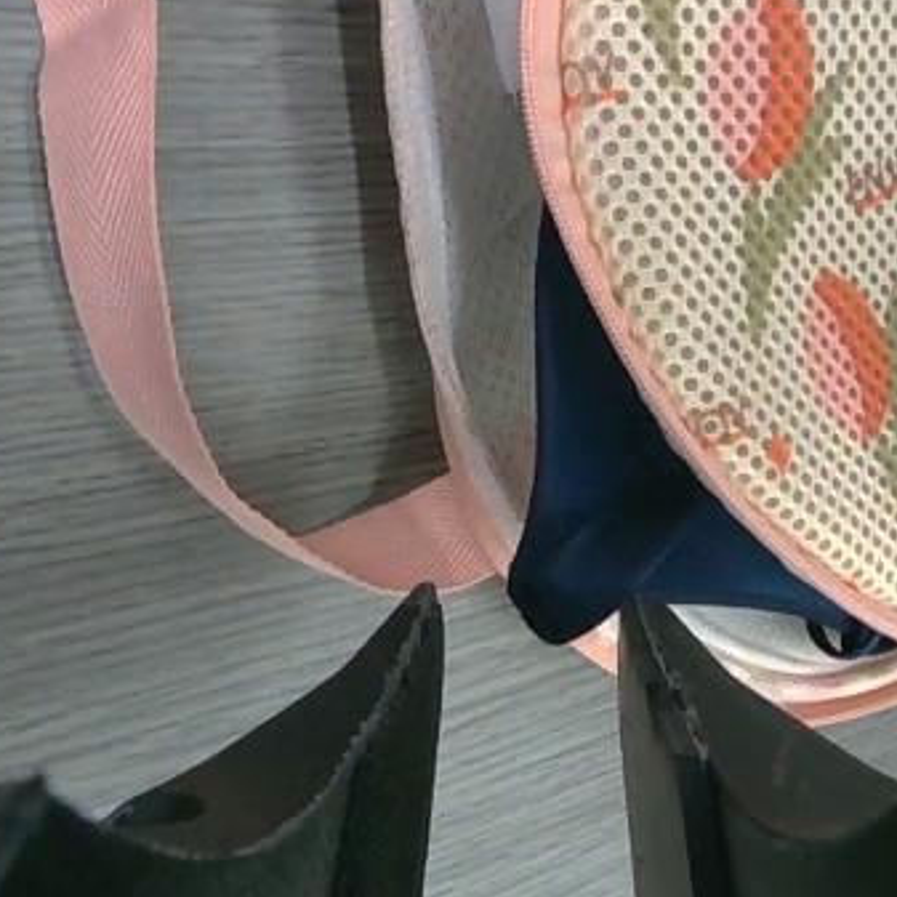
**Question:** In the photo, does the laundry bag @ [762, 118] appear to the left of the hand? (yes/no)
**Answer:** no

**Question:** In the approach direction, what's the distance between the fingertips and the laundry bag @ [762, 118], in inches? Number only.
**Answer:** 2.6

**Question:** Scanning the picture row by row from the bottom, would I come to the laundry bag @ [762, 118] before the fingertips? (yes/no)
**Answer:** no

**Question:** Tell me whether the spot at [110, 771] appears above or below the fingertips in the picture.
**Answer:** below

